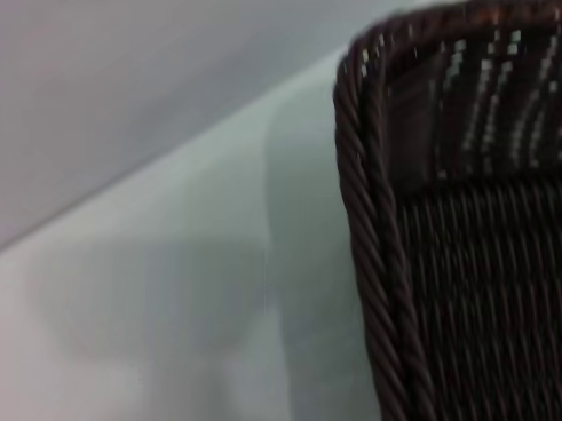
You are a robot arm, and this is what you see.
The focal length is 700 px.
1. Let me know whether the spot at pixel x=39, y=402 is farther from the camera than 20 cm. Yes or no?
Yes
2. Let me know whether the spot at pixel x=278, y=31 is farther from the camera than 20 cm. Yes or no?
Yes
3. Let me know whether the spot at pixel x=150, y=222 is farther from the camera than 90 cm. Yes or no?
No
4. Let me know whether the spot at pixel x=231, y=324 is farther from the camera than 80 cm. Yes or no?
No
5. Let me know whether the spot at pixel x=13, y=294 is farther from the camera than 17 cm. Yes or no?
Yes
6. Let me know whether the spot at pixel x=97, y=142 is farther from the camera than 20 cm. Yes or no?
Yes
